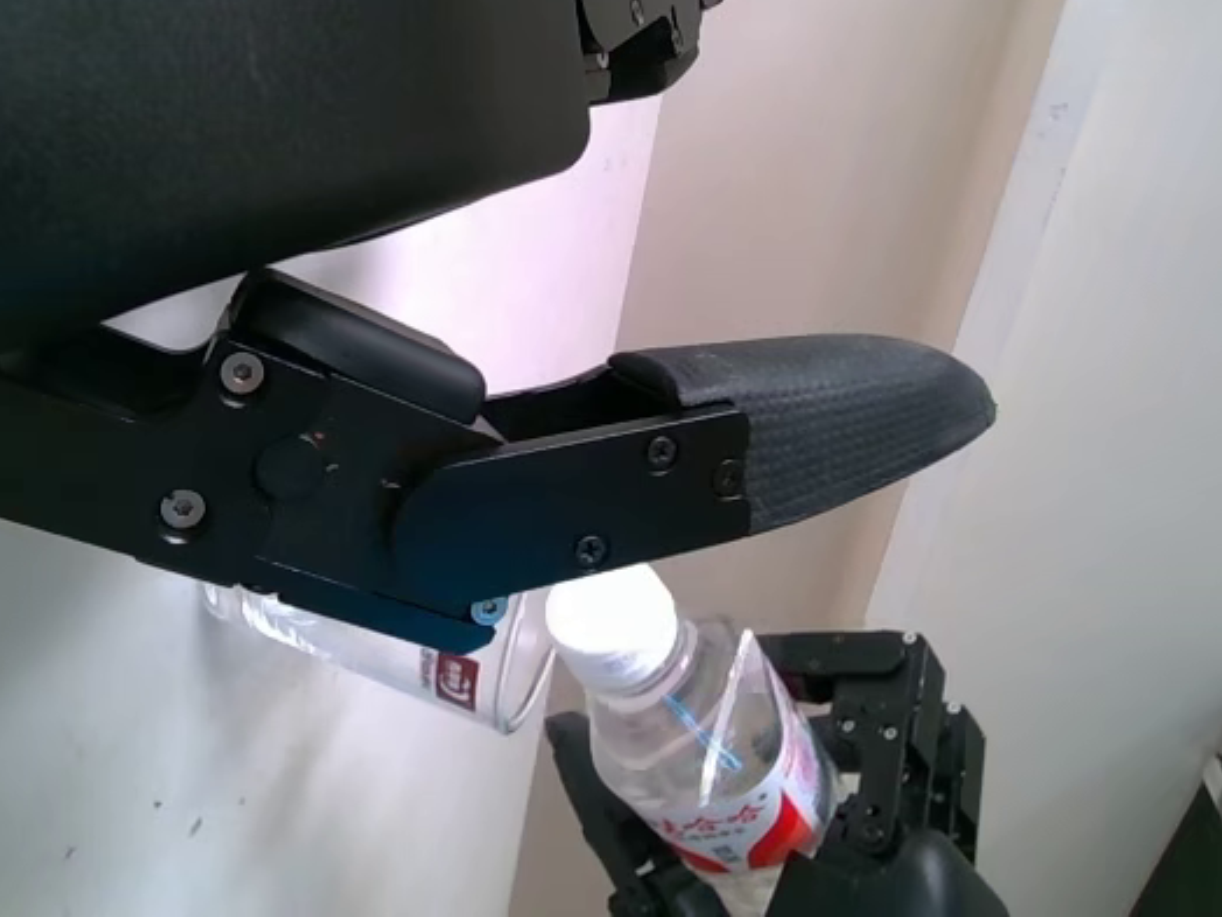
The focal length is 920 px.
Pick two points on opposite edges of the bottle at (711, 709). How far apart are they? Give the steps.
True size: about 5.8 cm
Edge pixels: (602, 778), (774, 670)
Apparent size = sqrt((774 - 602)^2 + (778 - 670)^2) = 203 px
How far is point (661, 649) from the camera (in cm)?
22.4
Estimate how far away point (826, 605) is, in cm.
75.0
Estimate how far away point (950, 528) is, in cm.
73.4
